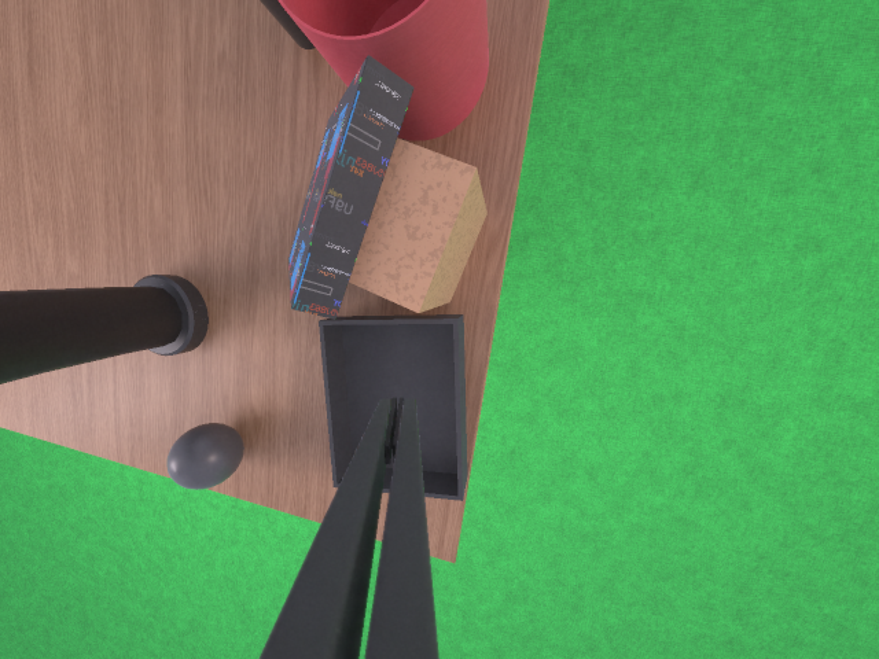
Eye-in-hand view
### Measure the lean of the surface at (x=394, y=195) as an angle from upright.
90 degrees

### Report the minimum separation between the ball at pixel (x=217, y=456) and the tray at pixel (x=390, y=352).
11.6 cm

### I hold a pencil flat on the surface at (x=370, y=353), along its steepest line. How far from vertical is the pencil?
90 degrees

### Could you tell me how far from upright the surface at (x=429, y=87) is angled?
1 degree

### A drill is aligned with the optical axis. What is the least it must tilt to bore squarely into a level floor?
14 degrees

